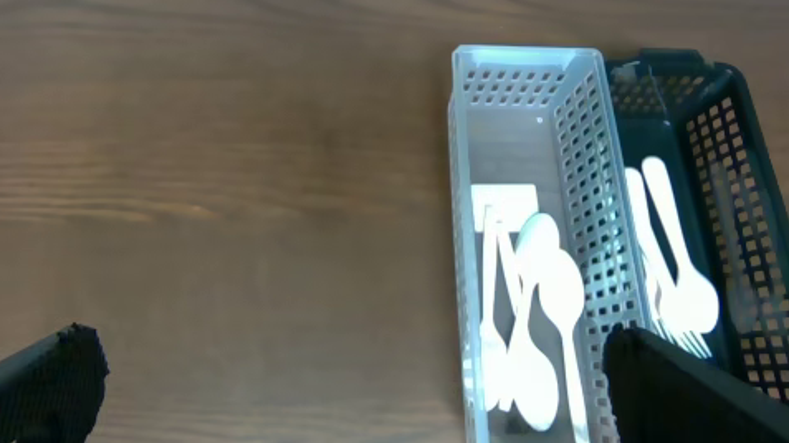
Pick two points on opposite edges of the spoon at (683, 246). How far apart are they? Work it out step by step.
Actual size ~ 15.4 cm
Edges: (660, 159), (706, 332)
Size in pixels = sqrt((706 - 660)**2 + (332 - 159)**2) = 179 px
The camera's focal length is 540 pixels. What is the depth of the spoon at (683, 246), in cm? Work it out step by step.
Distance from the camera = focal length * actual size / size in pixels = 540 * 15.4 / 179 = 46.5 cm
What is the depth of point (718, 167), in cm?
46.4
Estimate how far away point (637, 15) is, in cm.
57.6
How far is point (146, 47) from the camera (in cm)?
54.4
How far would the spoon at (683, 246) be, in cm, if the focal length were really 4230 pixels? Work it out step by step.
Distance from the camera = focal length * actual size / size in pixels = 4230 * 15.4 / 179 = 363.9 cm
